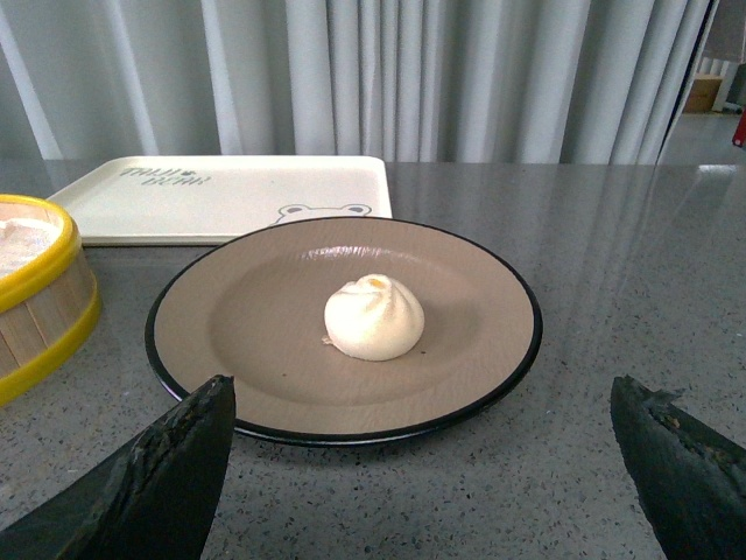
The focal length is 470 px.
From the image, the width of the bun at pixel column 375, row 316 is estimated at 2.3 inches.
Relative to the camera, the bun at pixel column 375, row 316 sits at a depth of 9.9 inches.
